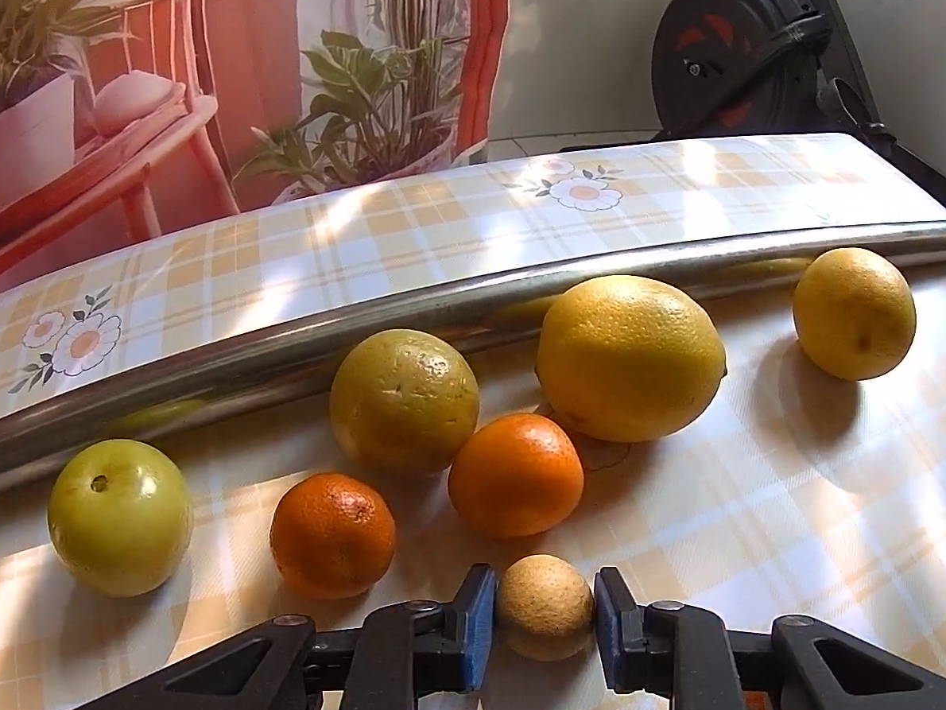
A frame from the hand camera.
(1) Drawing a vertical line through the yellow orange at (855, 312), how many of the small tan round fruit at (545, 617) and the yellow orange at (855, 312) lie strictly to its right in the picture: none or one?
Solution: none
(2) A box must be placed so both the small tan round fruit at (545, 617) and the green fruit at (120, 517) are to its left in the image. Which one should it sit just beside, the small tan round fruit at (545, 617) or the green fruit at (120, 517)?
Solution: the small tan round fruit
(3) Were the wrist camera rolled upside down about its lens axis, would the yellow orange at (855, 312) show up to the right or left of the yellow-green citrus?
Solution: left
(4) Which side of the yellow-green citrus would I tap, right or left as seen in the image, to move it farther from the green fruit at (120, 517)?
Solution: left
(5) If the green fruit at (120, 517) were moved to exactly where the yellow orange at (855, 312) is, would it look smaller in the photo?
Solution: yes
